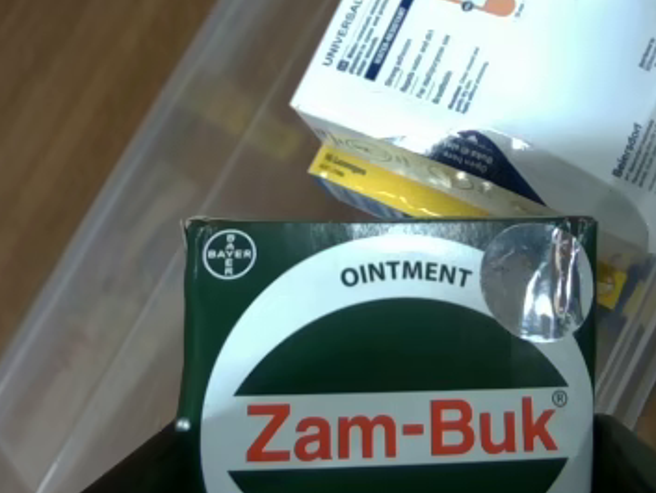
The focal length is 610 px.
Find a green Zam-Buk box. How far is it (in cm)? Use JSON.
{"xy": [389, 382], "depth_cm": 8.3}
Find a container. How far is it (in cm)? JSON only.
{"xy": [78, 395], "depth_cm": 25.0}
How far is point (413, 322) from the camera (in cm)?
8.5
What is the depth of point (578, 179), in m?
0.149
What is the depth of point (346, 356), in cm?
8.3
